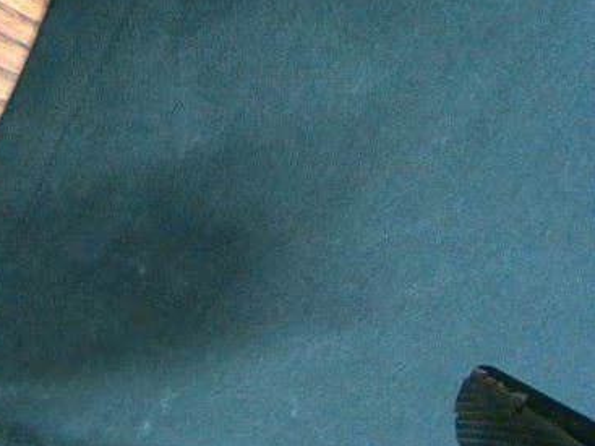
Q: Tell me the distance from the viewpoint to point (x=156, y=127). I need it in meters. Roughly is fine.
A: About 0.15 meters.
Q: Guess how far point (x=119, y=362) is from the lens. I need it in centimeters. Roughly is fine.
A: About 17 centimeters.
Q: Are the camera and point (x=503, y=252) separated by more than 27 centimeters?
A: No.
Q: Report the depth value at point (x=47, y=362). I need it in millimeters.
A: About 163 millimeters.
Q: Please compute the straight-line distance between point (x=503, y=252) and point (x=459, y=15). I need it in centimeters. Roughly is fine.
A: About 8 centimeters.
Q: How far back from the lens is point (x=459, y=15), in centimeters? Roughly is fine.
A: About 16 centimeters.
